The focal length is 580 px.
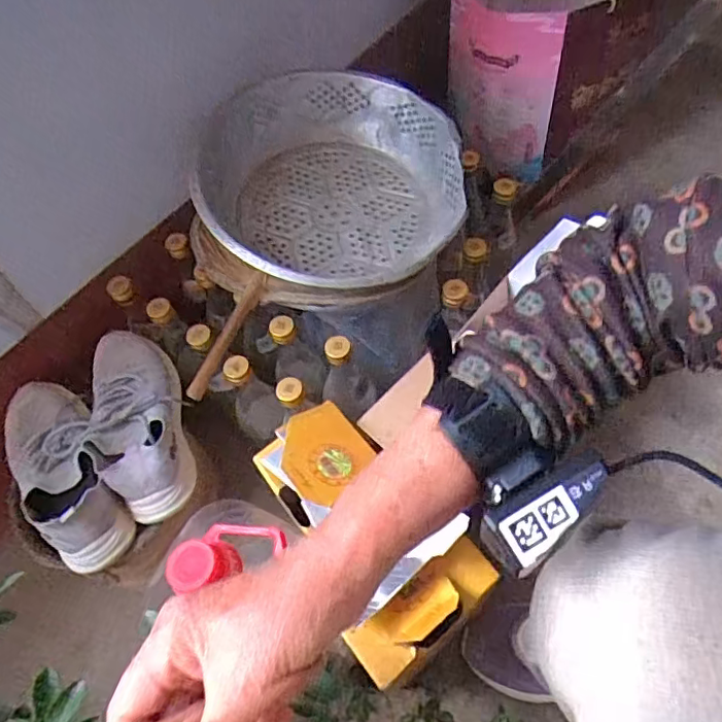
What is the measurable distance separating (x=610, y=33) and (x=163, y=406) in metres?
0.770

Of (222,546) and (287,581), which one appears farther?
(222,546)

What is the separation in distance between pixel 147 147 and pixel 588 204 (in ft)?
2.582

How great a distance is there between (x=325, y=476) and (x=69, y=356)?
406 mm

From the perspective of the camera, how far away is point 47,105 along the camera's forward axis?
695 mm

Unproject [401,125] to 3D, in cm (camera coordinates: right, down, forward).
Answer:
(5.1, -29.9, 72.8)

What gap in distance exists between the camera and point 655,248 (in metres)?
0.268

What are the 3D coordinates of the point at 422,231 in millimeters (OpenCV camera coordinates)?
(76, -160, 707)

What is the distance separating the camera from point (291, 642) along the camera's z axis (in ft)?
0.806

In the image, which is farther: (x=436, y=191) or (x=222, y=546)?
(x=436, y=191)

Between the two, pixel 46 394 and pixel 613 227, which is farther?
pixel 46 394

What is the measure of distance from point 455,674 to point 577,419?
1.726 feet

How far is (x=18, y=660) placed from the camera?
0.727m

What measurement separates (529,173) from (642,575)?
0.855 meters

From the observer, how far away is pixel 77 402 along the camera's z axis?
2.401ft

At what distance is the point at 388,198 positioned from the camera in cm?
73.3

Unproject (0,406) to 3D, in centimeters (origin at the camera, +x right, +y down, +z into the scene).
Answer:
(-43.2, 5.4, 70.4)

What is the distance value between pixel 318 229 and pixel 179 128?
229 millimetres

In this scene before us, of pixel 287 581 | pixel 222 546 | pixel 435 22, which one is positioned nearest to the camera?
pixel 287 581

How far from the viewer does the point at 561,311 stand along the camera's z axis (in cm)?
28.4

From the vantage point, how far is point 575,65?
816 millimetres

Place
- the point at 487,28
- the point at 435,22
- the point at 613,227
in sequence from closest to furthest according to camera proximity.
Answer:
the point at 613,227
the point at 487,28
the point at 435,22

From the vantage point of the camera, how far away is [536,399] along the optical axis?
278 millimetres
